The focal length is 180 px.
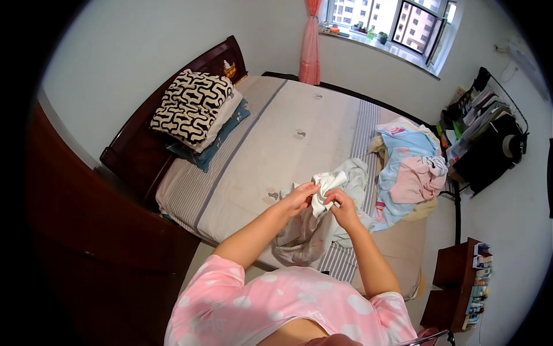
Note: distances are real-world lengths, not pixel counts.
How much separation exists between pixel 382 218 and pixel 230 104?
1409mm

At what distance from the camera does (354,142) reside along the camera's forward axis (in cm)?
141.7

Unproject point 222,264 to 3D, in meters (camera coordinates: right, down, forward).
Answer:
(-0.156, 0.192, 0.339)

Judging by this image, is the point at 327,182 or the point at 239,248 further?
the point at 327,182

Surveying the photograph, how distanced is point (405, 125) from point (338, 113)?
665mm

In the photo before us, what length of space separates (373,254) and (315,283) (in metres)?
0.172

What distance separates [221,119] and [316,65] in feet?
5.606

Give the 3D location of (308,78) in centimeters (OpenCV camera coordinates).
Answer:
(22.2, -140.0, 219.2)

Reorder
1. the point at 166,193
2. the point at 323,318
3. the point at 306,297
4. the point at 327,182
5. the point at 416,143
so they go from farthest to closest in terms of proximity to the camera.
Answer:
the point at 166,193, the point at 416,143, the point at 327,182, the point at 306,297, the point at 323,318

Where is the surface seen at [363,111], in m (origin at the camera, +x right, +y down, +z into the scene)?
(0.739, -0.699, 1.642)

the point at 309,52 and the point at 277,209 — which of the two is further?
the point at 309,52

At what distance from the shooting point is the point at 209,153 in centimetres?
131.3

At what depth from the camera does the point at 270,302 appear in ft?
0.816

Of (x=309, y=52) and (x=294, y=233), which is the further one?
(x=309, y=52)

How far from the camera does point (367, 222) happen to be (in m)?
1.031

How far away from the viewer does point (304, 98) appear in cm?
170.3

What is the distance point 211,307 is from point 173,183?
136.9cm

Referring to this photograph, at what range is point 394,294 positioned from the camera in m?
0.305

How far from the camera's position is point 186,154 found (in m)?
1.272

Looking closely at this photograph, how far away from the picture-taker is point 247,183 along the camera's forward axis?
49.24 inches

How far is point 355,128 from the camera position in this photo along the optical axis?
1.488m

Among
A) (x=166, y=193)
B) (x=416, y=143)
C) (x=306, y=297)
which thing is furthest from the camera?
(x=166, y=193)

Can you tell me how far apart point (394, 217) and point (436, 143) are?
0.667 m
